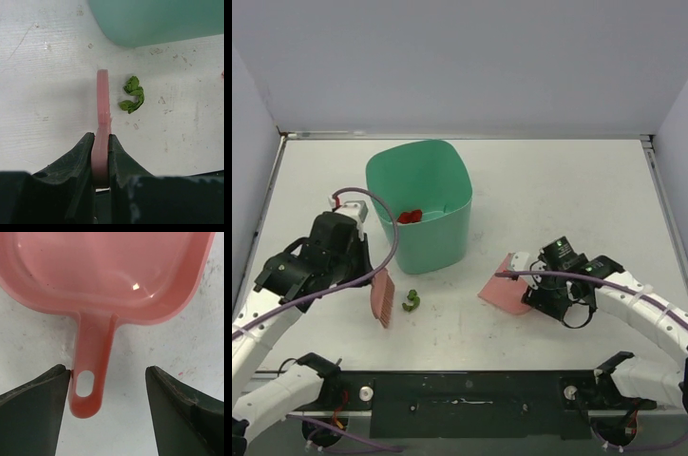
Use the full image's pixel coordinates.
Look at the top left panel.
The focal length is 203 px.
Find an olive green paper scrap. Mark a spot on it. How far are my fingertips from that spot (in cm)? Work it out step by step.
Where the fingertips would meet: pixel (102, 137), depth ~ 14.9 cm
Olive green paper scrap: pixel (132, 95), depth ~ 31.4 cm
Forward = object depth - fingertip depth = 31.4 - 14.9 = 16.5 cm
Right of the fingertips ~ 4.2 cm
Down from the fingertips ~ -4.7 cm
Total distance = sqrt(forward**2 + right**2 + down**2) = sqrt(16.5**2 + 4.2**2 + (-4.7)**2) = 17.7 cm
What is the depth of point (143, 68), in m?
0.315
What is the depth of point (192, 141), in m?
0.358
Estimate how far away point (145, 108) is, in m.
0.329
